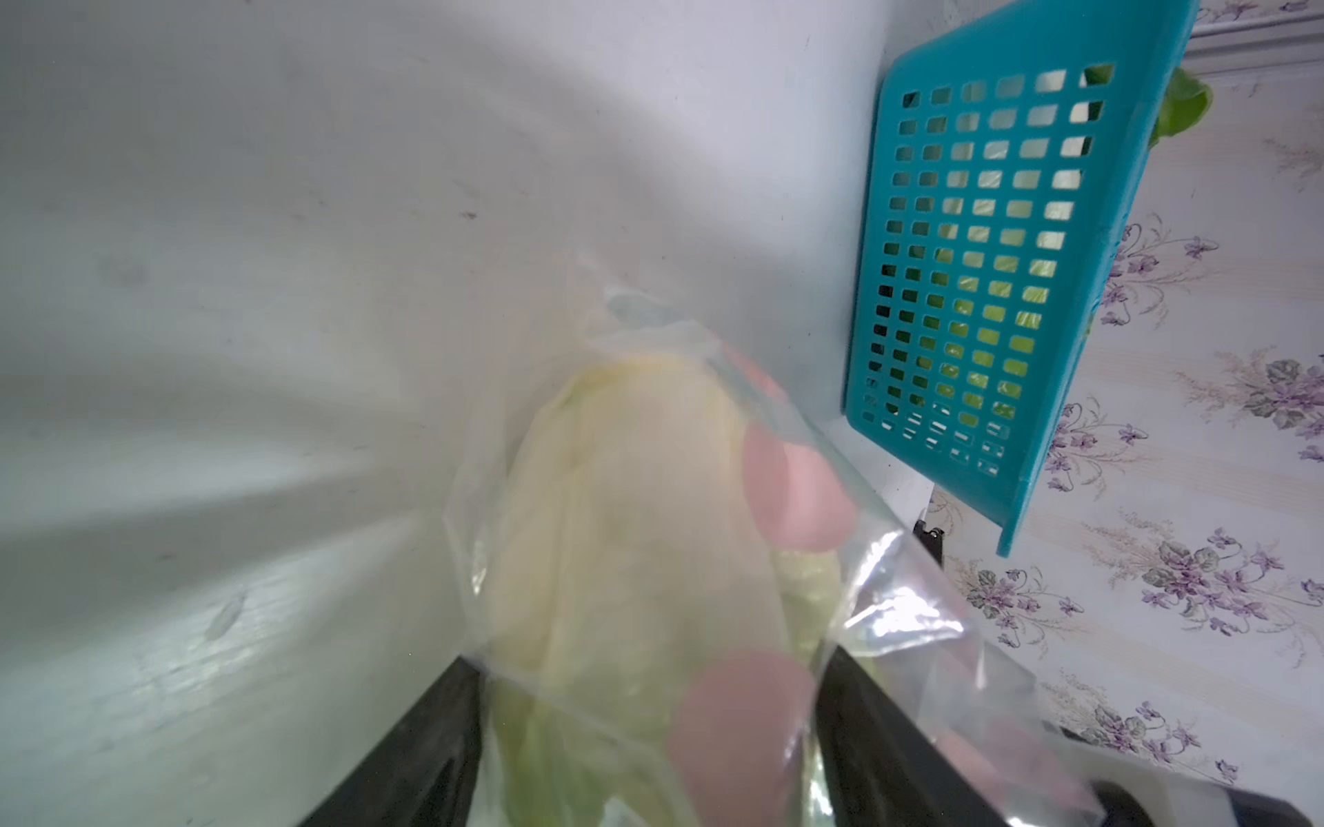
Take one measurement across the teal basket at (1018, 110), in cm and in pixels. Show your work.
Actual size: about 10.7 cm
Opposite edges: (868, 200), (1105, 280)
Size in pixels = sqrt((1105 - 868)^2 + (280 - 200)^2) = 250 px
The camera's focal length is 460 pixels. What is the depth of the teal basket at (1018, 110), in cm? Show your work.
Distance = focal length * actual size / size in pixels = 460 * 10.7 / 250 = 19.7 cm
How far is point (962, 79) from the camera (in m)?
0.198
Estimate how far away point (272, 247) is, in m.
0.078
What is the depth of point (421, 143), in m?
0.091
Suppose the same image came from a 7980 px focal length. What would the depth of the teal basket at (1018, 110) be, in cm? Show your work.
Distance = focal length * actual size / size in pixels = 7980 * 10.7 / 250 = 341.5 cm
